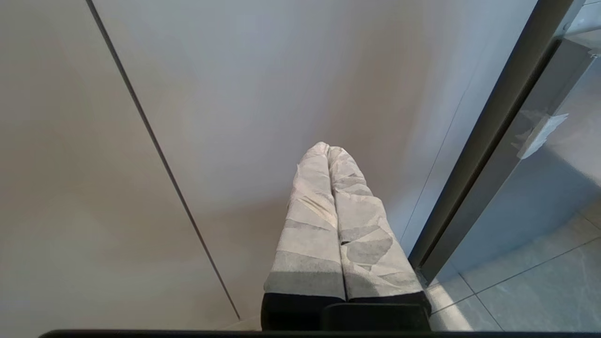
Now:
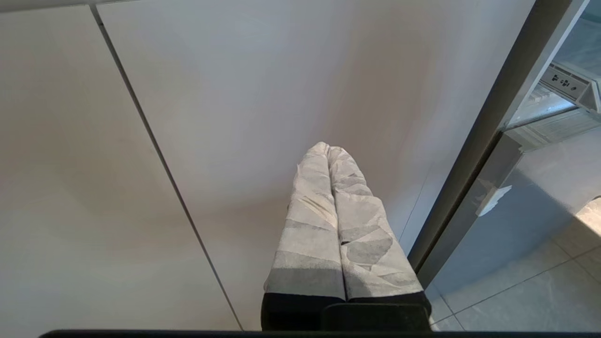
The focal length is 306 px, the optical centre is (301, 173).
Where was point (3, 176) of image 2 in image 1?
out of view
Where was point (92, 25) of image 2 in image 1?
out of view
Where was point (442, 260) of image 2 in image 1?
[466, 228]
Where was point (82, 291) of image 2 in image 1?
[31, 239]
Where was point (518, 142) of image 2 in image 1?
[578, 55]
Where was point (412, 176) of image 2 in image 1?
[439, 113]
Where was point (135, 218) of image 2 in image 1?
[88, 132]
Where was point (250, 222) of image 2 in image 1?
[243, 156]
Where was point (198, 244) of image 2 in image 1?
[177, 182]
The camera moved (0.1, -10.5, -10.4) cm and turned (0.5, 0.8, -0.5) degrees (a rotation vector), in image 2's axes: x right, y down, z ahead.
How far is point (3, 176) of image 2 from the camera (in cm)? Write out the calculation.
Match in image 1: out of view, so can't triangulate
Estimated depth: about 31.0 cm
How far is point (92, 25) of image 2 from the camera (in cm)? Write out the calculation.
Match in image 1: out of view, so can't triangulate
Estimated depth: about 24.9 cm
